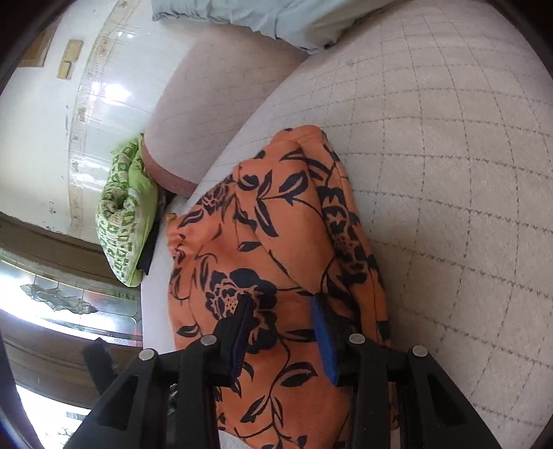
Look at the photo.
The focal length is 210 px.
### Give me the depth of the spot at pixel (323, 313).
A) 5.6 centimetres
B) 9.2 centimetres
B)

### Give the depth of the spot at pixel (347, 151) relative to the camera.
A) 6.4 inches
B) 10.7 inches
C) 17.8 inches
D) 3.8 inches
A)

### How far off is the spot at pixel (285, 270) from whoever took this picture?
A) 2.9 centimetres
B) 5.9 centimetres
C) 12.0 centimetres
C)

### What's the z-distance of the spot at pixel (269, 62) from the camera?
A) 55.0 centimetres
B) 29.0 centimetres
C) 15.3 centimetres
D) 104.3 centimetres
B)

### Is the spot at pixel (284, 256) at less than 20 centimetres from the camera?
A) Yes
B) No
A)

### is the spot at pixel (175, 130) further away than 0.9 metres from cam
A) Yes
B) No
B)

